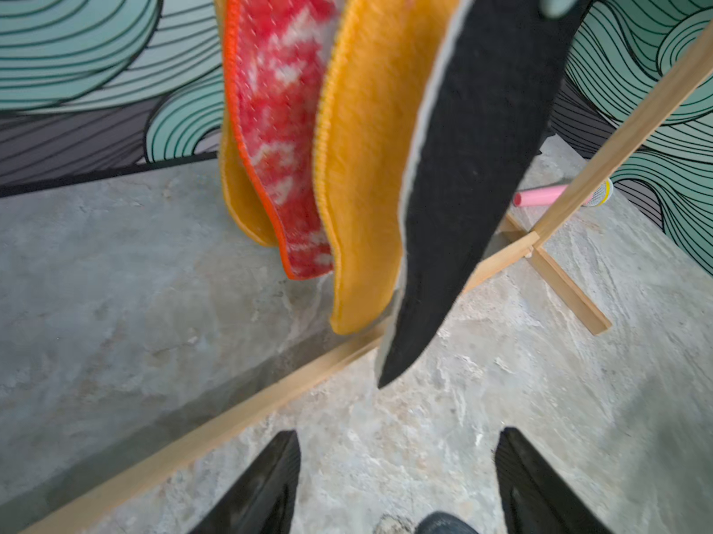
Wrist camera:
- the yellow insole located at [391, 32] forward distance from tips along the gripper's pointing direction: 6.2 cm
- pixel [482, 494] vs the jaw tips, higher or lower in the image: lower
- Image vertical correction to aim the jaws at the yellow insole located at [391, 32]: up
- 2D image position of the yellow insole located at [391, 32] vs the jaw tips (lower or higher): higher
